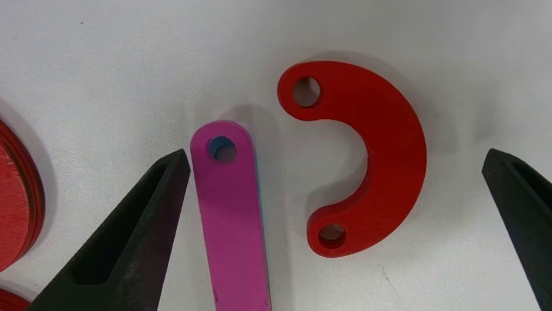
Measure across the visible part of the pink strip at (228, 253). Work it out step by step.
True size ≈ 2.0 cm
Endpoints: (207, 256), (265, 249)
Apparent size = √((265 − 207)² + (256 − 249)²) = 58 px
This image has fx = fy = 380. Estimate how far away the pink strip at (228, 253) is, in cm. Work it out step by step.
Depth = focal length × true size ÷ apparent size = 380 × 2.0 ÷ 58 = 13.1 cm
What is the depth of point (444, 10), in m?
0.118
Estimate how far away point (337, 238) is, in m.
0.139
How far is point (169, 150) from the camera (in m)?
0.130
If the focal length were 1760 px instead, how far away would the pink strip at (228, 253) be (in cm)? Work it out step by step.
Depth = focal length × true size ÷ apparent size = 1760 × 2.0 ÷ 58 = 60.7 cm
